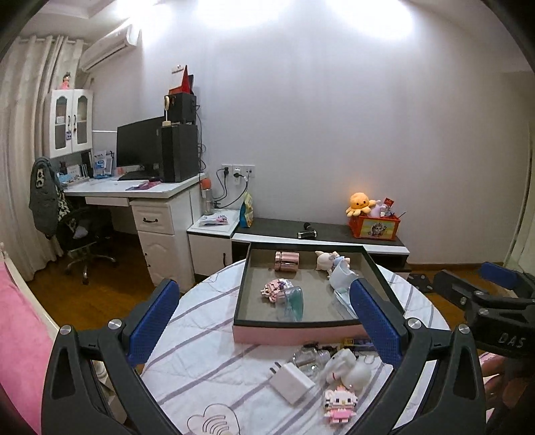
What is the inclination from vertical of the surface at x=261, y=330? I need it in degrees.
5

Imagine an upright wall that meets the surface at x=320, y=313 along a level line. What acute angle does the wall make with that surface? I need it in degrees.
89

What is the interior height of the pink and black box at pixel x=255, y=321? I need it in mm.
52

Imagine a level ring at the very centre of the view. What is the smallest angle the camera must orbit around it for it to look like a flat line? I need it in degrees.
23

